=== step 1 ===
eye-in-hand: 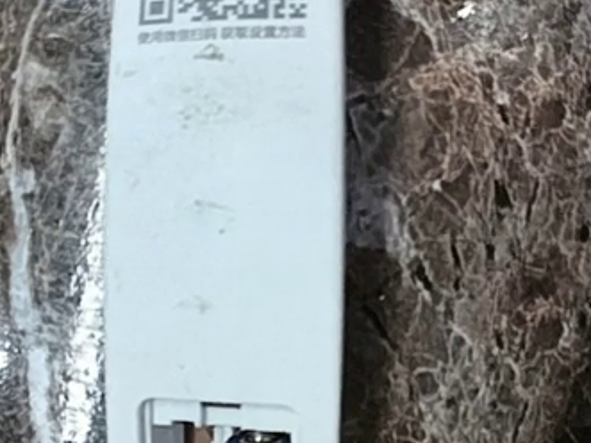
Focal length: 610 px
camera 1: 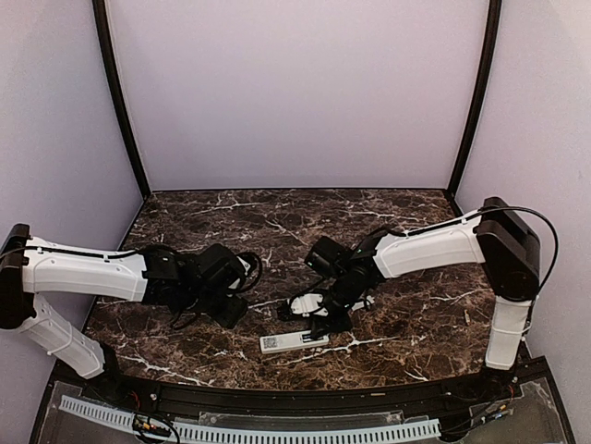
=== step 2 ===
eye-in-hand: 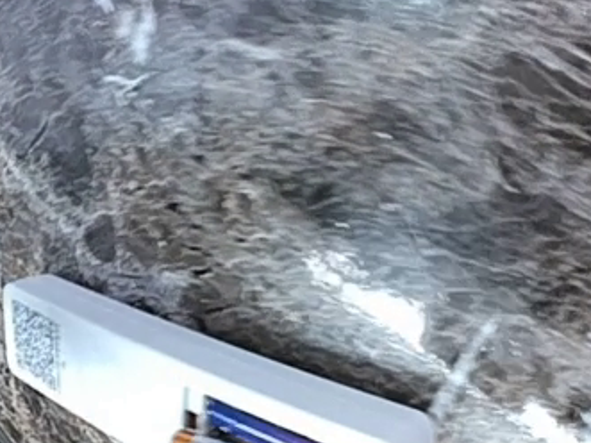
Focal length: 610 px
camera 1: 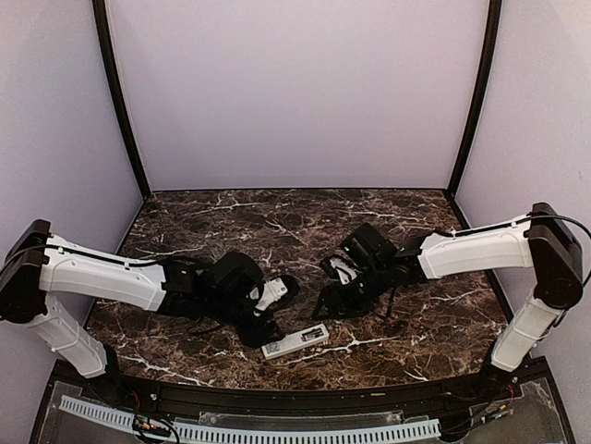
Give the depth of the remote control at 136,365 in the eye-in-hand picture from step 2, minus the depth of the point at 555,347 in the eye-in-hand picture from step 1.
5.5 cm
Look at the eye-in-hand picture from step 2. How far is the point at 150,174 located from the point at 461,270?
approx. 9.4 cm
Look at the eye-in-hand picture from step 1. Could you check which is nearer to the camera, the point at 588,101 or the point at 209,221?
the point at 209,221
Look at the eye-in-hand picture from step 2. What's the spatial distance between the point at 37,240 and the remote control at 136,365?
approx. 8.2 cm
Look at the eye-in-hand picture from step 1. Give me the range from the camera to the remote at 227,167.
approx. 8.4 cm
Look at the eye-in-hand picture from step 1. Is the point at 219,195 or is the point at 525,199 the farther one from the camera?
the point at 525,199
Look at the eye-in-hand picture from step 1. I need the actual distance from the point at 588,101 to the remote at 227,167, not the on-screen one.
approx. 7.0 cm
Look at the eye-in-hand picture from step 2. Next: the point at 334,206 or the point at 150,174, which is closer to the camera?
the point at 334,206
